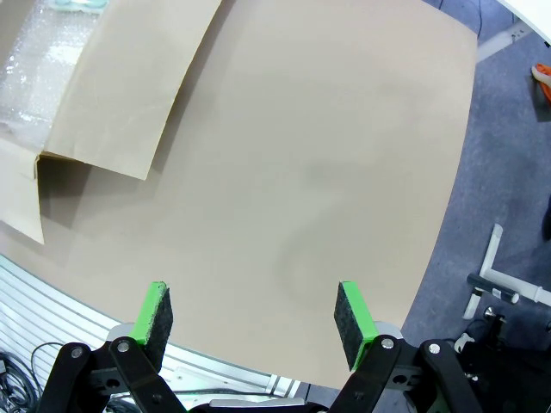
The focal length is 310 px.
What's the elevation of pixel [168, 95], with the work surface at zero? approximately 34 mm
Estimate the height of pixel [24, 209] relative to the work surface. approximately 66 mm
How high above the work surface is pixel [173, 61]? approximately 42 mm
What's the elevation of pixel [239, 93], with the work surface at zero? approximately 0 mm
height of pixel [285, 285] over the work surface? approximately 0 mm
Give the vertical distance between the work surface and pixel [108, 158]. approximately 57 mm
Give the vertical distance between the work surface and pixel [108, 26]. approximately 91 mm
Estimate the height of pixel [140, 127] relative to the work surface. approximately 44 mm
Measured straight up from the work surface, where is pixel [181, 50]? approximately 39 mm
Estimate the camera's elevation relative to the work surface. approximately 378 mm
